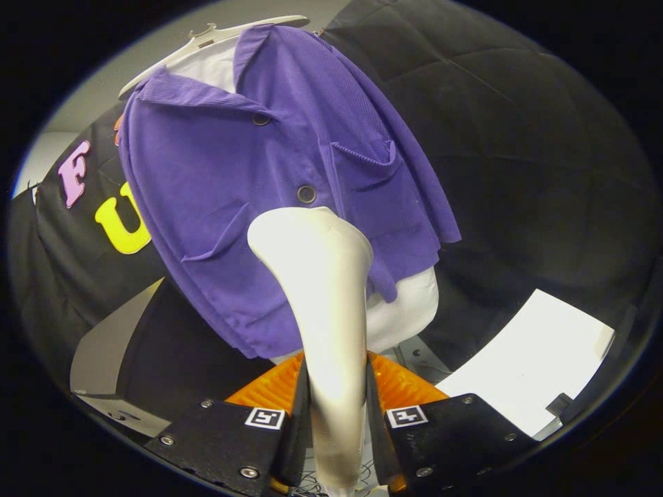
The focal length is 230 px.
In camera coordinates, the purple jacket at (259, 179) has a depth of 23.5 cm.
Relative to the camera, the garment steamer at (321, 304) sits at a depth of 11.7 cm.
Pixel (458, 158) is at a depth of 56.3 cm.
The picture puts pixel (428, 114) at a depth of 54.9 cm.
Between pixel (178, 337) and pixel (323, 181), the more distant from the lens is pixel (178, 337).
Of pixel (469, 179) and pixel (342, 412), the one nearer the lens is pixel (342, 412).
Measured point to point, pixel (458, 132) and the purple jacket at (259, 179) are 61.4 cm apart.
